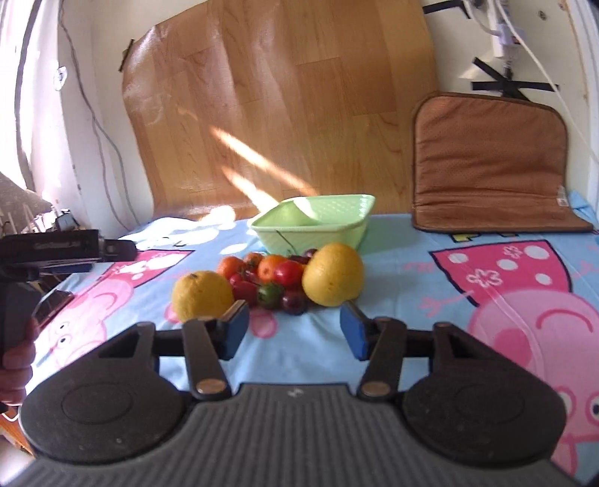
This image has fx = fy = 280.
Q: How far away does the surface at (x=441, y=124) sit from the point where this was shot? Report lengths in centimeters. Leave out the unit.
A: 44.0
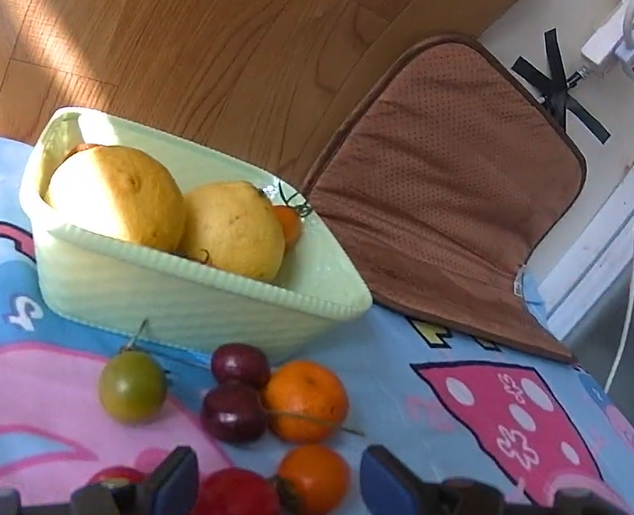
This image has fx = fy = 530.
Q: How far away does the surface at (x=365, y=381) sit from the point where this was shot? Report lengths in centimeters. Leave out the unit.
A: 30.8
